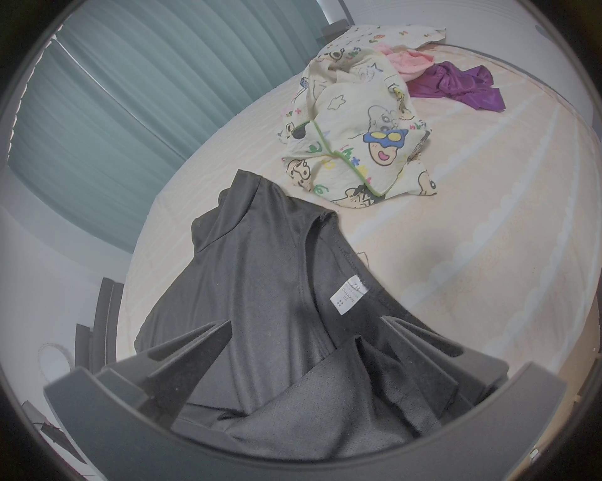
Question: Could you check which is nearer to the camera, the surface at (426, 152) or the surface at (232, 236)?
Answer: The surface at (426, 152)

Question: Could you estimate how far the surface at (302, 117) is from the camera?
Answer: 18.2 cm

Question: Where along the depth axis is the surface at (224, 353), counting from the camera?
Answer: 15.7 cm

